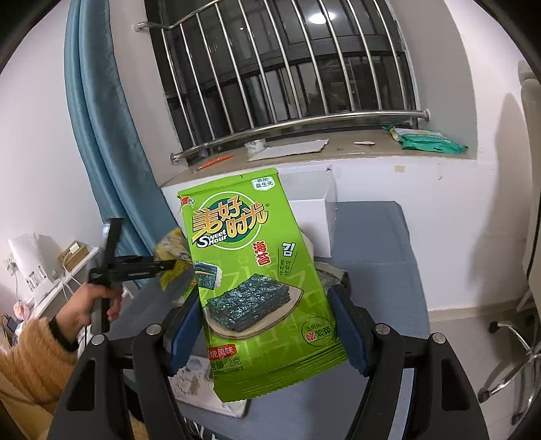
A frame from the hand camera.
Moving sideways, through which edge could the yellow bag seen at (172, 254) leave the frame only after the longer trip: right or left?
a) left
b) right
b

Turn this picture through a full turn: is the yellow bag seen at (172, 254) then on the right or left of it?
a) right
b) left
b

